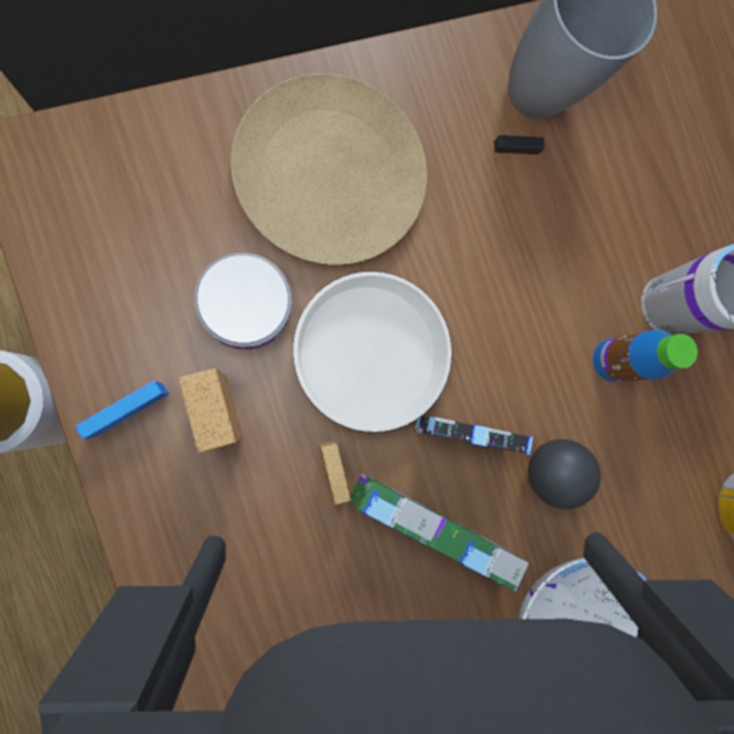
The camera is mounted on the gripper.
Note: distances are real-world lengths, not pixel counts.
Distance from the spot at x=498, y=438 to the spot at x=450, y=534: 9.4 centimetres
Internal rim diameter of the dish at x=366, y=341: 14.1 centimetres
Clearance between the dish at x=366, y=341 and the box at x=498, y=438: 0.5 centimetres
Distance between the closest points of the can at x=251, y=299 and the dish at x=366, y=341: 1.1 centimetres
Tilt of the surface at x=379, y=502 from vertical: 90°
